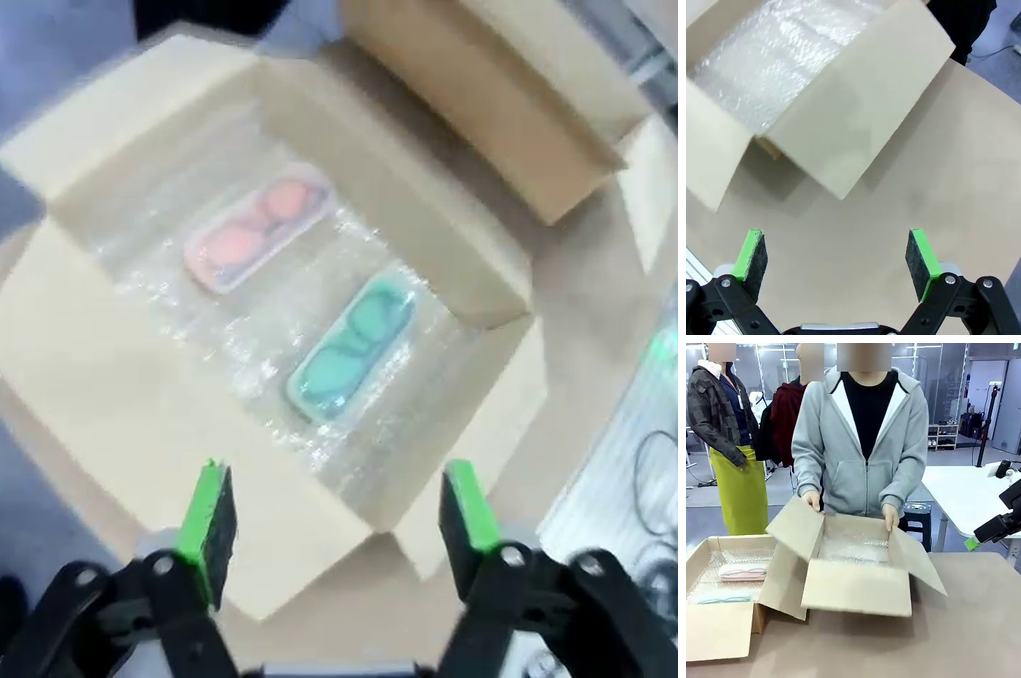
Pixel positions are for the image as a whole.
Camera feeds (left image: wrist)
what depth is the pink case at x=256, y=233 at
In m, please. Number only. 0.488
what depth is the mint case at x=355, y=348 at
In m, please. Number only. 0.475
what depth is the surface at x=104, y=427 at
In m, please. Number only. 0.354
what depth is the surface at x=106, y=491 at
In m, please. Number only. 0.384
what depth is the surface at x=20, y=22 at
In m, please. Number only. 1.310
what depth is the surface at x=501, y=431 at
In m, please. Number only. 0.444
